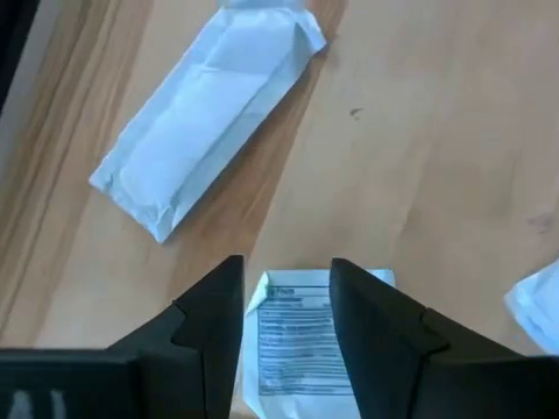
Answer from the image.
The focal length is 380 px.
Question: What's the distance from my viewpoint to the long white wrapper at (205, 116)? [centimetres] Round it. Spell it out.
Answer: twelve centimetres

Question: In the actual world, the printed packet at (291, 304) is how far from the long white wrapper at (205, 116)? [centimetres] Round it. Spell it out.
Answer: seven centimetres

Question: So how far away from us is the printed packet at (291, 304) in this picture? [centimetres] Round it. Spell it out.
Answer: twelve centimetres

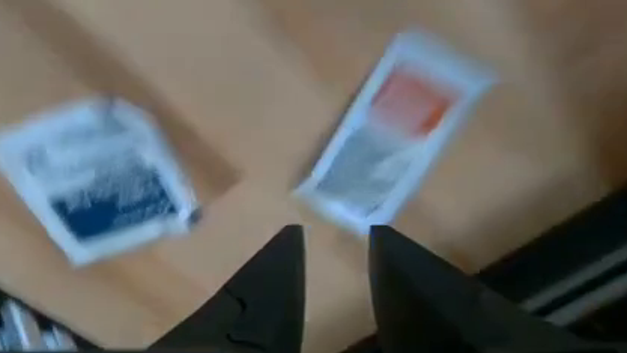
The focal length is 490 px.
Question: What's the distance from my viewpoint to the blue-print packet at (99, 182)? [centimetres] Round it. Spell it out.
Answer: sixteen centimetres

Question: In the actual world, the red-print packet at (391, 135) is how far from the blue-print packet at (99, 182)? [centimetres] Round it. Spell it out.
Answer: ten centimetres

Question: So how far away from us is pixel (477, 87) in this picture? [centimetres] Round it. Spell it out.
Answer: fifteen centimetres

